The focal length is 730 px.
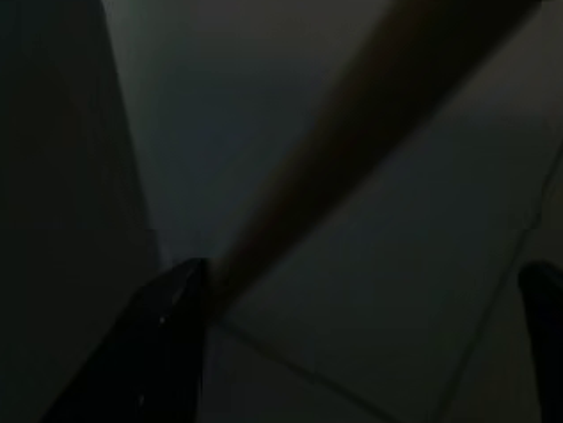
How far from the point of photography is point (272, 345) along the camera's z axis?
0.714 metres

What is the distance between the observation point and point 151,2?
0.835m

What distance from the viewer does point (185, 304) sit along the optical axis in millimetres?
101

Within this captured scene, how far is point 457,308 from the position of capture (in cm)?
73.9

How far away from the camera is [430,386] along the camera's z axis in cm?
71.2

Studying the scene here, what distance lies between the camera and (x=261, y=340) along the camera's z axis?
71.5 centimetres

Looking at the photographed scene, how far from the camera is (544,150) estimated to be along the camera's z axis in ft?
2.656

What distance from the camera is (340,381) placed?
70.7 cm

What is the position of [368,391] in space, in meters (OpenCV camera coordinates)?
(0.085, 0.174, 0.706)

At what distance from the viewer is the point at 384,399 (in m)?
0.705
